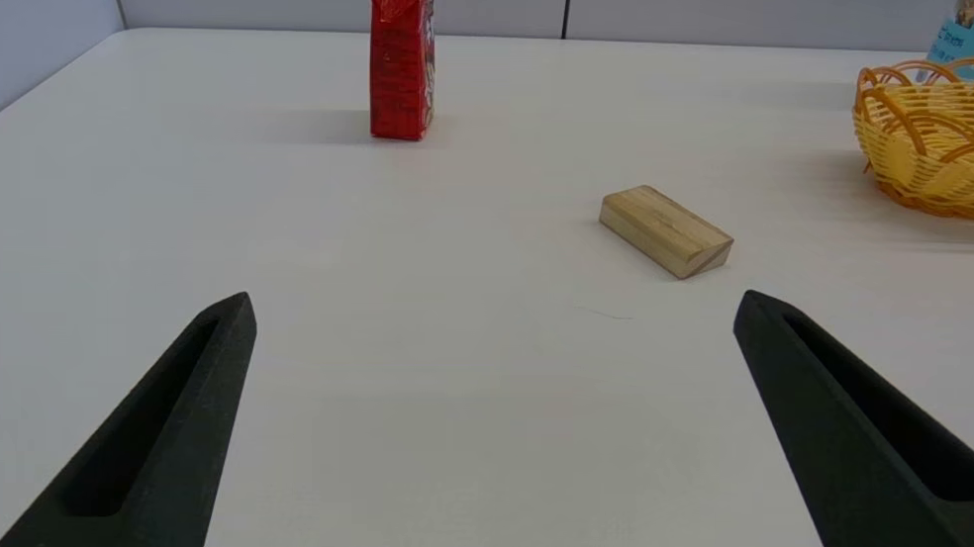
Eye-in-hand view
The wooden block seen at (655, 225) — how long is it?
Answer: 66 millimetres, roughly.
